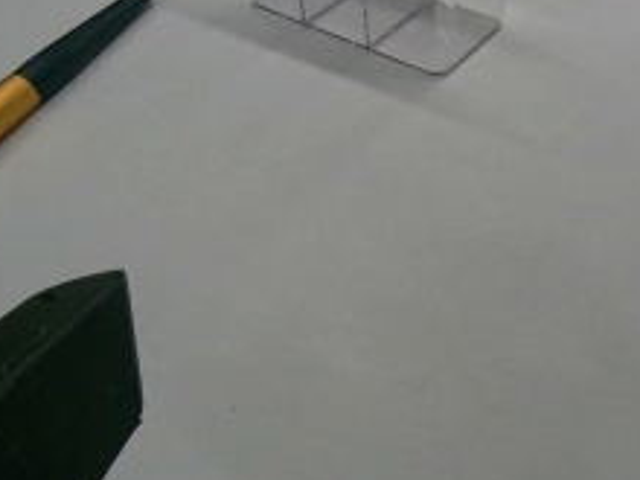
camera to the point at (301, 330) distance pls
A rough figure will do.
0.21 meters
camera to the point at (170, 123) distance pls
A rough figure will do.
0.29 meters
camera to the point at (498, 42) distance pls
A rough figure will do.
0.31 meters
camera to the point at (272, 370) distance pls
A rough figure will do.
0.20 meters
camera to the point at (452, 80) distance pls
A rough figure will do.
0.29 meters
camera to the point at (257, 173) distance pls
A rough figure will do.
0.27 meters
